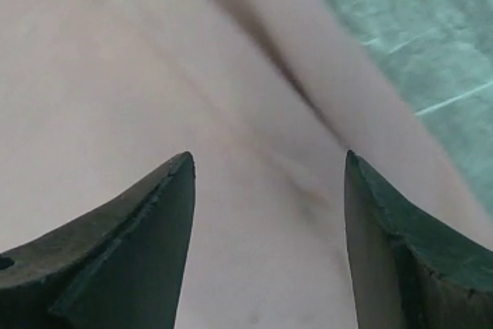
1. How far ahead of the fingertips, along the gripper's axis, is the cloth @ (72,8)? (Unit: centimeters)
6.0 centimeters in the pointing direction.
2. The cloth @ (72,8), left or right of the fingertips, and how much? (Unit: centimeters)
It's 6.8 centimeters left.
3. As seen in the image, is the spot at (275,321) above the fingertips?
No.
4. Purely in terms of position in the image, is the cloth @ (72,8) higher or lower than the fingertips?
In the image, the cloth @ (72,8) appears higher than the fingertips.
